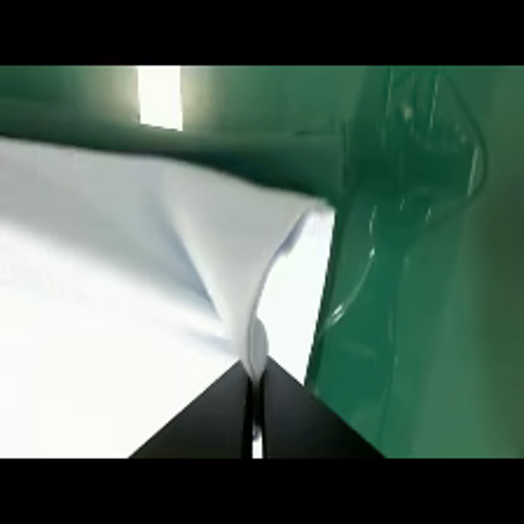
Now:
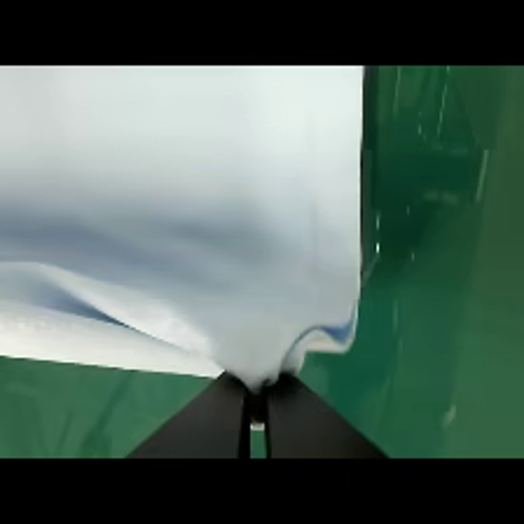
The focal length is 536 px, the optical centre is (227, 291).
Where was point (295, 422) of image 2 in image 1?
on the gripper
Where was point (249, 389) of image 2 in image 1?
on the gripper
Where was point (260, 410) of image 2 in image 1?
on the gripper
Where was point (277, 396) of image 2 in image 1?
on the gripper
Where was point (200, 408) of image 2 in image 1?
on the gripper
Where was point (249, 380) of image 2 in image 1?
on the gripper
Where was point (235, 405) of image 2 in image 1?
on the gripper
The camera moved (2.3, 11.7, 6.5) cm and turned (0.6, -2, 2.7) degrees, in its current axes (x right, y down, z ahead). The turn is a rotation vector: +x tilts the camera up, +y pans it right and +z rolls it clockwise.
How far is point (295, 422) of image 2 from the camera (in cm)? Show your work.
Match in image 1: it moves with the camera, so can't triangulate
Depth by eye: about 12.2 cm
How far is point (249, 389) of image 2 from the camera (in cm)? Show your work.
Match in image 1: it moves with the camera, so can't triangulate
Depth by eye: about 14.1 cm
